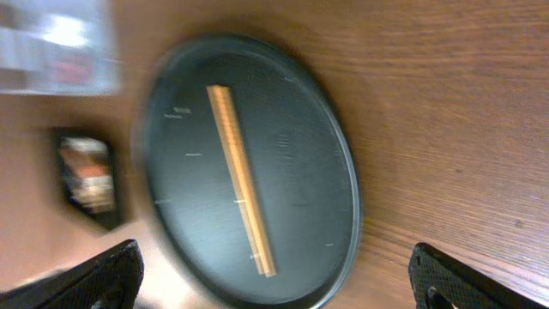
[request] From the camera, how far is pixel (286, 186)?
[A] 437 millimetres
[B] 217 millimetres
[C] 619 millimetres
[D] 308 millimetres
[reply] [D] 308 millimetres
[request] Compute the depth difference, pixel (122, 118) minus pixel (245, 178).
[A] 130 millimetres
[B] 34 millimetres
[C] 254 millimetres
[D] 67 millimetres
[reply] [A] 130 millimetres
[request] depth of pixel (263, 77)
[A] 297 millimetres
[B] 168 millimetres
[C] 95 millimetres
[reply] [A] 297 millimetres
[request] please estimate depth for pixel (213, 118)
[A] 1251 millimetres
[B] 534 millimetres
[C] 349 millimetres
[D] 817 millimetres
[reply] [C] 349 millimetres
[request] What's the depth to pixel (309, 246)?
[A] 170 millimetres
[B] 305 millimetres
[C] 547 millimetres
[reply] [B] 305 millimetres
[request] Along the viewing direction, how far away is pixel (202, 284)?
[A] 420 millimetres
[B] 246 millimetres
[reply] [A] 420 millimetres
